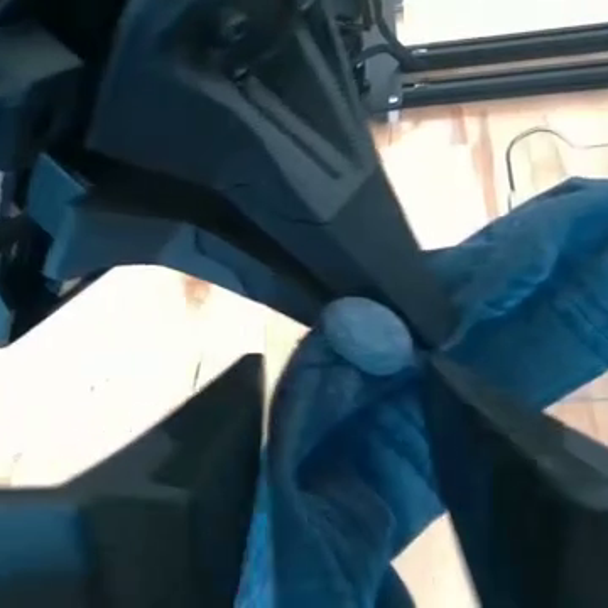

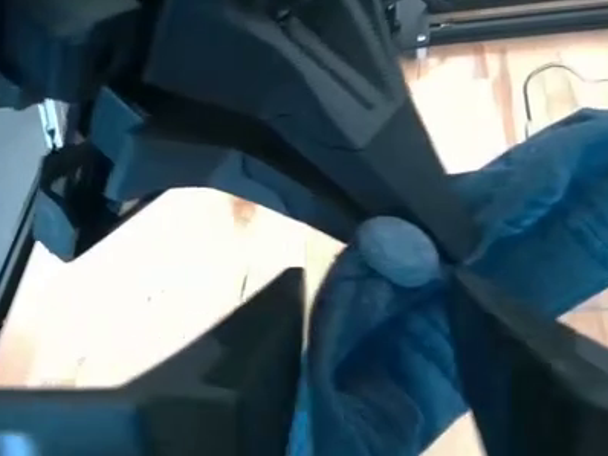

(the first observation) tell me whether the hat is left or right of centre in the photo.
right

